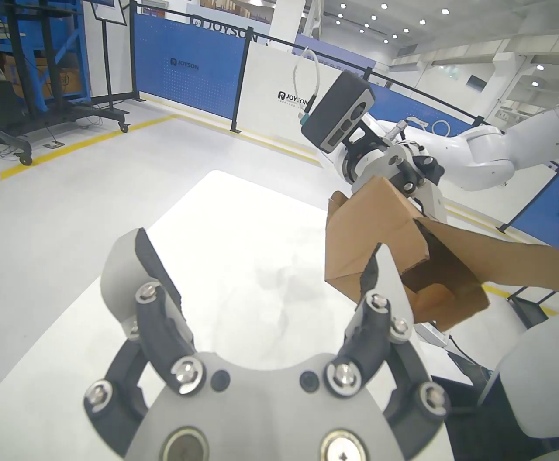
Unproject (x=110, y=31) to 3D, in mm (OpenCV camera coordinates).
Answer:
(-1839, -2383, 2195)

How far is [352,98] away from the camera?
0.178m

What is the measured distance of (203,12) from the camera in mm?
2808

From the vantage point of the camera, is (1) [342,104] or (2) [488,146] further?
(2) [488,146]

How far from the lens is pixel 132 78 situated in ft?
9.236

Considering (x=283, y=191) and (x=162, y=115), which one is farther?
(x=162, y=115)

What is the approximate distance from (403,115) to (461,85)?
3104 mm

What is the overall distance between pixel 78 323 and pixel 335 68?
119.06 inches

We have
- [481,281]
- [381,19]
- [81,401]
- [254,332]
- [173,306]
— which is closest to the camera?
[173,306]

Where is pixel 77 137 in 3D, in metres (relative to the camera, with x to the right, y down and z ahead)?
(-1.711, -0.874, 1.765)

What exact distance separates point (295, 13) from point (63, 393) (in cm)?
460.0

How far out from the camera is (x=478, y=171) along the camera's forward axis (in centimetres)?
35.9

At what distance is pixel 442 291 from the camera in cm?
15.3

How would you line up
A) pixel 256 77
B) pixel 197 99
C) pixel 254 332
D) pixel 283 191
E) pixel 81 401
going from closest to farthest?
pixel 81 401 < pixel 254 332 < pixel 283 191 < pixel 256 77 < pixel 197 99

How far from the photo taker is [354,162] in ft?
0.907

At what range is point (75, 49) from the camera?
1876 millimetres

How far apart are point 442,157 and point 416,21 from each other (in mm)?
6358

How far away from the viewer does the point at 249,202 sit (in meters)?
0.599

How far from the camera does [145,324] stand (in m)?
0.068

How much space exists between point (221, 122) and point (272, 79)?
2.989ft

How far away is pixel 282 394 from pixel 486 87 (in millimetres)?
6109

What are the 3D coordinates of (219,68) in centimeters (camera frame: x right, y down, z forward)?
(-61.1, -210.5, 256.0)

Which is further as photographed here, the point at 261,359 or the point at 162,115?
the point at 162,115
